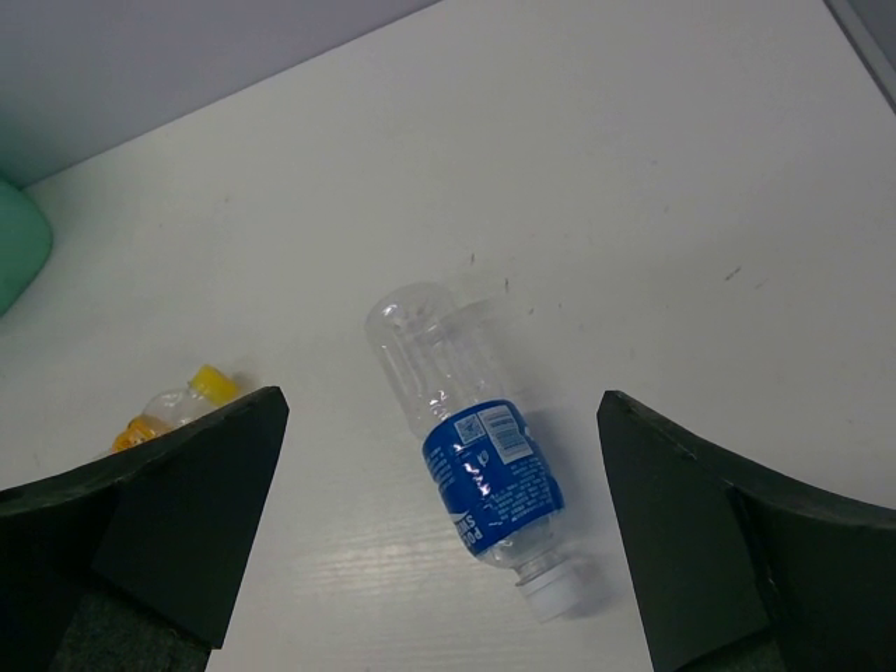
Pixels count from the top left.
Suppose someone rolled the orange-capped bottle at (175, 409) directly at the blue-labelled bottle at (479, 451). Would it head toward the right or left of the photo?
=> Right.
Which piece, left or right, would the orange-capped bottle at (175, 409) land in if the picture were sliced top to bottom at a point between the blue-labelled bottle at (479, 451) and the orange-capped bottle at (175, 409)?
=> Left.
